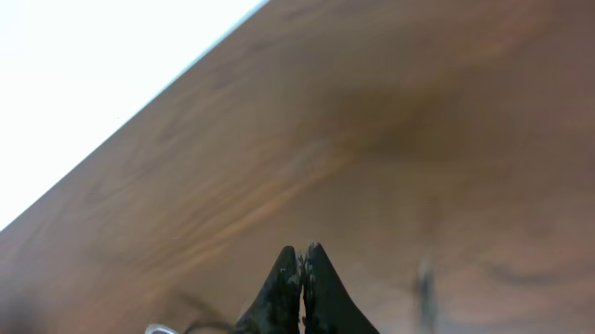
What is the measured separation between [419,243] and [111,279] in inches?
18.64

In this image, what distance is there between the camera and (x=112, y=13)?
0.45 meters

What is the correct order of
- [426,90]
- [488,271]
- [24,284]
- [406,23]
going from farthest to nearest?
[24,284]
[406,23]
[426,90]
[488,271]

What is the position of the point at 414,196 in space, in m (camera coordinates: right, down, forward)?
(0.134, 0.034, 0.337)

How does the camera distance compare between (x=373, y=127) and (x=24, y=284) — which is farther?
(x=24, y=284)

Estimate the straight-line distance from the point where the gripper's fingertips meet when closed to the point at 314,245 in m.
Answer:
0.28

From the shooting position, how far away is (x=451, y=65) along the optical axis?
36.5 centimetres

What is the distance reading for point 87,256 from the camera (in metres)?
0.53

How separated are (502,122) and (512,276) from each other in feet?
0.52

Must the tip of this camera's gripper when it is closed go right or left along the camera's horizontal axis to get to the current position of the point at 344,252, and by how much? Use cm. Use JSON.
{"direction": "right", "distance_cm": 5.8}

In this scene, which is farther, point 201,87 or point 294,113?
point 201,87

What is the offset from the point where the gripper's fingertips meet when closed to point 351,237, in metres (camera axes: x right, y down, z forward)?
(0.067, 0.048, 0.256)

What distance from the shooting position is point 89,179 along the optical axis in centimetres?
59.3

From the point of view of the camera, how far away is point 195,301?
40.9 cm

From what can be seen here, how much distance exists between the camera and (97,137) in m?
0.60

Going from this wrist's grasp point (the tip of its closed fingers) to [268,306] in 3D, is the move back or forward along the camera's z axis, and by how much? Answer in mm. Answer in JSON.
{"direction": "back", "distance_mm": 33}

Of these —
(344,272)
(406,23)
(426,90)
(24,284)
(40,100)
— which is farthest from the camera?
(24,284)

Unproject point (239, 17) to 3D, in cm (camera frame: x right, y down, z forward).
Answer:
(-10.0, -27.0, 54.5)

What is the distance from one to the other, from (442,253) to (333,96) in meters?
0.24

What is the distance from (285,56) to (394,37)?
6.55 inches

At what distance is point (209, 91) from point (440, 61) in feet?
1.20

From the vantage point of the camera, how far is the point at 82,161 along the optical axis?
622 millimetres

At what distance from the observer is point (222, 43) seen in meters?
0.55

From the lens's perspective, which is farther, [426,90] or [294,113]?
[294,113]

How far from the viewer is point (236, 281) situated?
39.4 cm

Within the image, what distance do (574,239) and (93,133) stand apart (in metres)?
0.73

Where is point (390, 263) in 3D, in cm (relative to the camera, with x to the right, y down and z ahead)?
(10.4, 10.6, 32.5)
